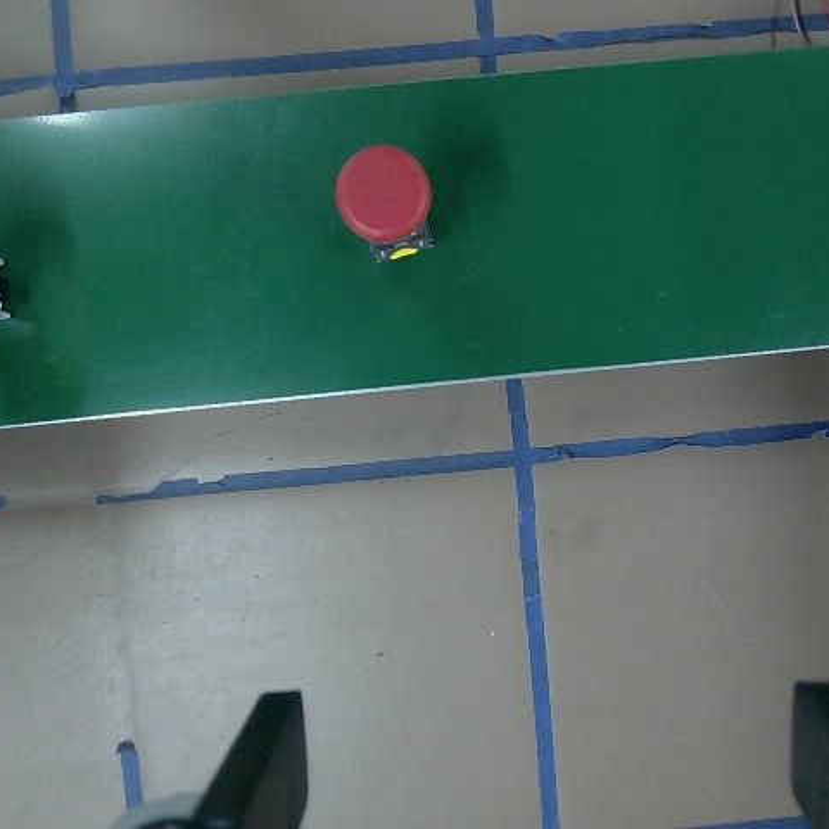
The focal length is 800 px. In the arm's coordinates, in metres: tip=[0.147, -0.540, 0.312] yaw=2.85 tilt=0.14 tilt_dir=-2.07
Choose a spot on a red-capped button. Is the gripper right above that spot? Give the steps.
Red-capped button: pixel (380, 192)
Where the gripper would land: (492, 525)
Gap right in the image ~ -0.047 m
Gap up in the image ~ 0.158 m
Image right, in the arm's axes = (cos(yaw), sin(yaw)) = (cos(2.85), sin(2.85)) = (-0.958, 0.287)
Image up, in the arm's axes = (-sin(yaw), cos(yaw)) = (-0.287, -0.958)
Move = gap right * image right + gap up * image up = -0.047 * (-0.958, 0.287) + 0.158 * (-0.287, -0.958) = (0.000, -0.165) m
Target = tip + move = (0.147, -0.540) + (0.000, -0.165) = (0.147, -0.705) m
Distance to move = sqrt(0.000**2 + (-0.165)**2) = 0.165 m
Lined up (within 0.02 m)? 0.165 >= 0.02, so no
